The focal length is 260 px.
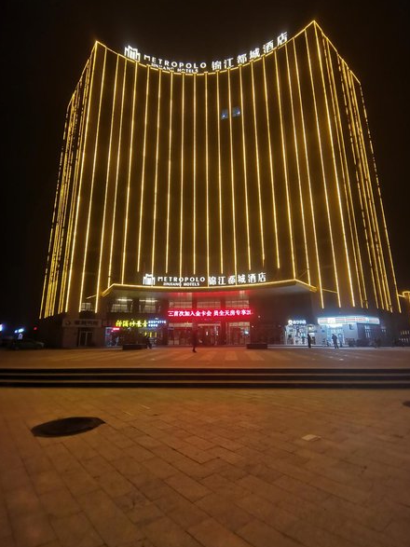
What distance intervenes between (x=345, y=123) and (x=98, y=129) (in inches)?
1589

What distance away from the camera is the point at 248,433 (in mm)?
5373

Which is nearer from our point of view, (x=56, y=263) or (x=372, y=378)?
(x=372, y=378)

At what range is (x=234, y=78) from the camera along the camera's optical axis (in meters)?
54.3

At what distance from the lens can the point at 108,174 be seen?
1647 inches

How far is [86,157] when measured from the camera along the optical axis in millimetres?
40100

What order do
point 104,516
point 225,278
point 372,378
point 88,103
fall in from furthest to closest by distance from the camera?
point 88,103, point 225,278, point 372,378, point 104,516

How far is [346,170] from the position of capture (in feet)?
132

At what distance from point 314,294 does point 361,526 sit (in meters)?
36.7

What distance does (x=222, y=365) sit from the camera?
42.1 ft

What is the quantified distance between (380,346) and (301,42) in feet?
176

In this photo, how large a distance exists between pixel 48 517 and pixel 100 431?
277 cm

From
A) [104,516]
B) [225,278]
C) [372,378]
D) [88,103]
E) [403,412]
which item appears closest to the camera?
[104,516]

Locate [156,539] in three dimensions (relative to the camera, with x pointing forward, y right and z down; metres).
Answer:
(2.59, -0.48, 2.61)

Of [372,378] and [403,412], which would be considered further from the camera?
[372,378]

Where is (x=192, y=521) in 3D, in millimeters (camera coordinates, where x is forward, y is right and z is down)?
(2852, -136, 2686)

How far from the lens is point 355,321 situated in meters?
34.3

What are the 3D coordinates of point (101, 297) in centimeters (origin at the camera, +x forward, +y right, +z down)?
(3711, -1460, 341)

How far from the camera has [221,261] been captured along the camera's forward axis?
43.9 m

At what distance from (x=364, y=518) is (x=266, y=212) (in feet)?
144

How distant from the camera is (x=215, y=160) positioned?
49.3 m

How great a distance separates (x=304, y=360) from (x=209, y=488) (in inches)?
535

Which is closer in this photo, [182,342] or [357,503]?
[357,503]
